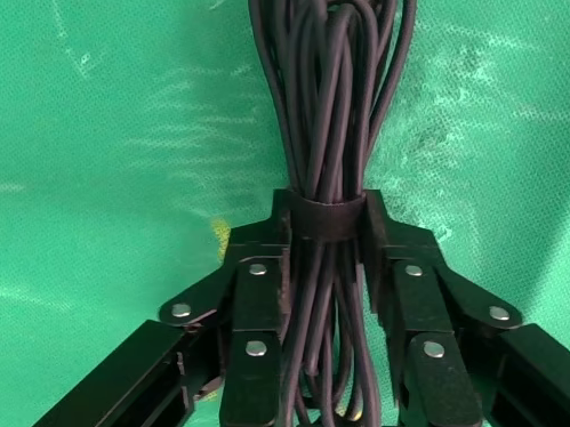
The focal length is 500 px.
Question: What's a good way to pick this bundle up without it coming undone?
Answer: Grip it around the strap

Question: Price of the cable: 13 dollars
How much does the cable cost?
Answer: 13 dollars

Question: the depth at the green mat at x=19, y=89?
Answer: Seen from the camera, the green mat at x=19, y=89 lies at a depth of 16.8 centimetres.

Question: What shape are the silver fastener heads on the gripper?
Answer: Round

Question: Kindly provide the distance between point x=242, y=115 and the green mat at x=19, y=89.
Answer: Measured in 3D, the distance from point x=242, y=115 to the green mat at x=19, y=89 is 7.6 centimetres.

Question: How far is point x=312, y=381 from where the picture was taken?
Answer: Looking through the camera, point x=312, y=381 is about 16.5 centimetres away.

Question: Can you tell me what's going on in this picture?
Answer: A black robotic gripper is closed around a strapped bundle of dark cable over a scuffed green surface.

